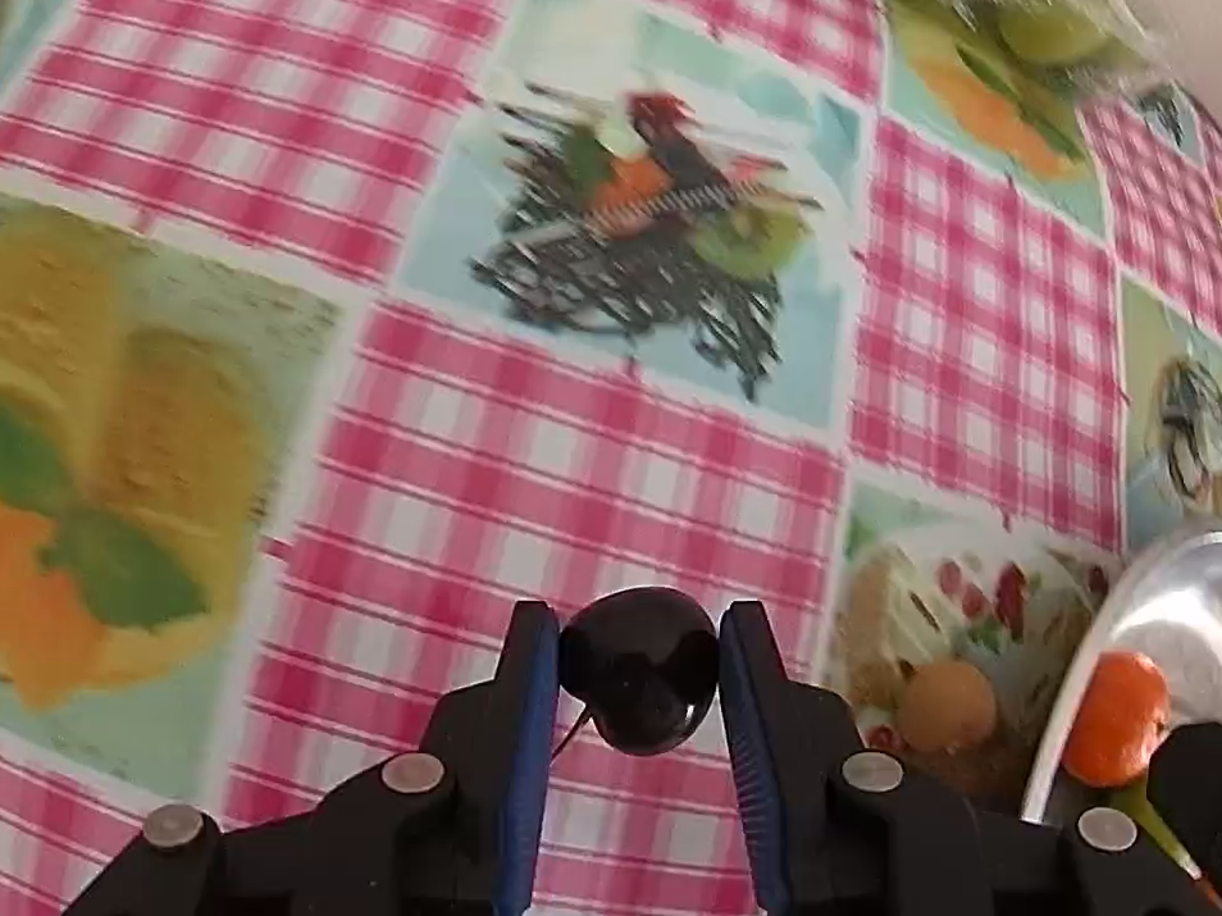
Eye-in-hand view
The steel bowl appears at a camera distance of 23.2 cm.
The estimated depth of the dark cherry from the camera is 11.9 cm.
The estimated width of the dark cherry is 2.4 cm.
